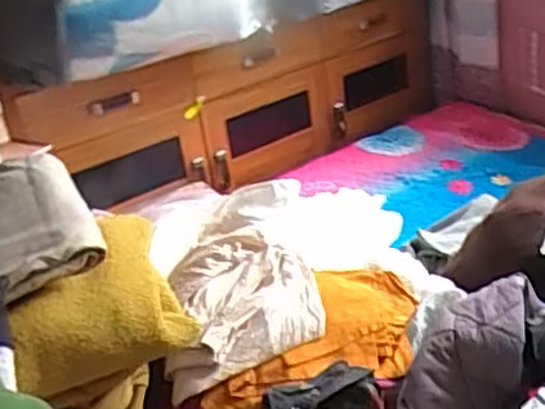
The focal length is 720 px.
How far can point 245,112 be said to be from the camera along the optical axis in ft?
6.190

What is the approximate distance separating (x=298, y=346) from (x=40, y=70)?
75.8 cm

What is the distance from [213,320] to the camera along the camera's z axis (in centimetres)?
115.2

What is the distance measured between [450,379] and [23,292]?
557 mm

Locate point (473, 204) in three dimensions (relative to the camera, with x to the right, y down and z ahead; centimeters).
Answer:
(43.4, 0.3, 152.4)

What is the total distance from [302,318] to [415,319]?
0.616 feet

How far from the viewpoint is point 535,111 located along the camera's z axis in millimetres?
2128

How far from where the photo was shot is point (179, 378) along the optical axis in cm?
113.4

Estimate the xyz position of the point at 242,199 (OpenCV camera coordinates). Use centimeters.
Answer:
(-4.8, -1.1, 136.0)

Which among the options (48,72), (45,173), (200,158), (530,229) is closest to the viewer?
(45,173)

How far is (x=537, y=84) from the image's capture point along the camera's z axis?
2002 millimetres

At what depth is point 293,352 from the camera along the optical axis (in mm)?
1125

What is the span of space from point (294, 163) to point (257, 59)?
12.02 inches

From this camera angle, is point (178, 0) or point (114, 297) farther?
point (178, 0)

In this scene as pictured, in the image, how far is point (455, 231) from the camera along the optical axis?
4.893 feet

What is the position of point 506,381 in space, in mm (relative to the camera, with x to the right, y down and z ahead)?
(319, 242, 966)

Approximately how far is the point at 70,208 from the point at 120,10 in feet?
1.868

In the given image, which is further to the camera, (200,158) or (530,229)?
(200,158)

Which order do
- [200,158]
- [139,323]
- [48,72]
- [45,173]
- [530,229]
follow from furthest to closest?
[200,158], [48,72], [530,229], [45,173], [139,323]

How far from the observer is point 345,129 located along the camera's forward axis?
2114 millimetres

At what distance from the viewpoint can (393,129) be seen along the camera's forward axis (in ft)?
6.820

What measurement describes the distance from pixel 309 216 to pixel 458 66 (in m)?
1.097

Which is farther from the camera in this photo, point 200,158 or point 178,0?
point 200,158
